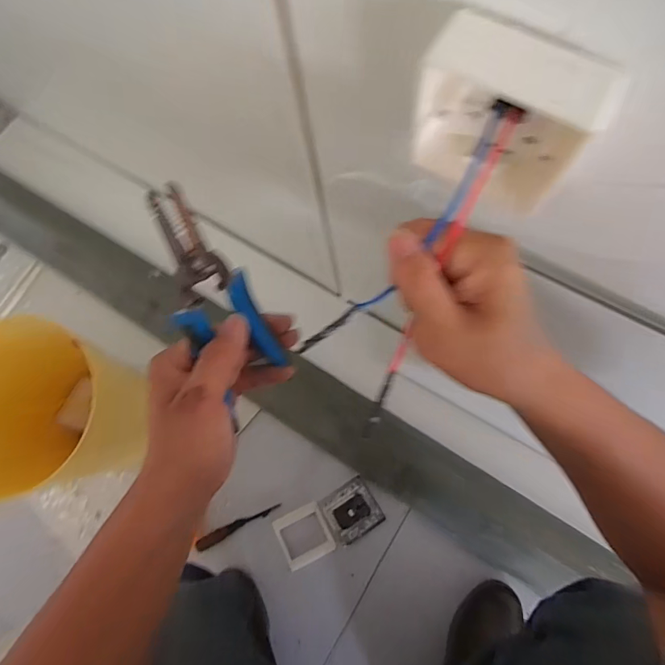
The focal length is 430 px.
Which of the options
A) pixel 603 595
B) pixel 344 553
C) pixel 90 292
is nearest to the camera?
pixel 603 595

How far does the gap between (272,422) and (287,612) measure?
294 mm

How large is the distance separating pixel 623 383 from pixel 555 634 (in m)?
1.017

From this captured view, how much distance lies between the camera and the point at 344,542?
2.264 feet

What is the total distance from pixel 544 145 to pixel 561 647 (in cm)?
39.4

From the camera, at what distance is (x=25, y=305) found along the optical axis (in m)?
0.836

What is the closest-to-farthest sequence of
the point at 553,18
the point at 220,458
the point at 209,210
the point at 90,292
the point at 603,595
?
the point at 553,18 → the point at 220,458 → the point at 603,595 → the point at 90,292 → the point at 209,210

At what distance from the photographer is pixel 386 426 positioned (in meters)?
0.704

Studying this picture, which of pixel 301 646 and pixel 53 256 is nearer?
pixel 301 646

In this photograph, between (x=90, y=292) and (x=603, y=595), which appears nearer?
(x=603, y=595)

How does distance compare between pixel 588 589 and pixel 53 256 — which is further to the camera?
pixel 53 256

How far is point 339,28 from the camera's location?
0.259m

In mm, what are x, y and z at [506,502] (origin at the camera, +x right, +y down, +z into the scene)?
(263, 257, 646)

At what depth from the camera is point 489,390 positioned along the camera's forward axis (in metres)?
0.244

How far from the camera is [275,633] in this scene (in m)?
0.648

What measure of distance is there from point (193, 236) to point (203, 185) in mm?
887

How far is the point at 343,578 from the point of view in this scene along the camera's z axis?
2.223ft

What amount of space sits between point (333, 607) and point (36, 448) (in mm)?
496

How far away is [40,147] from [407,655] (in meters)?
1.198

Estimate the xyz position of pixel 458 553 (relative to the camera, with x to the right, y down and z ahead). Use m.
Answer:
(0.196, 0.345, 0.665)

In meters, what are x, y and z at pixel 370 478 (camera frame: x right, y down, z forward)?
(0.066, 0.249, 0.729)

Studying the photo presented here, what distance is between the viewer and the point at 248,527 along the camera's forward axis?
2.319 feet

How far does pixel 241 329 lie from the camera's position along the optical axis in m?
0.282
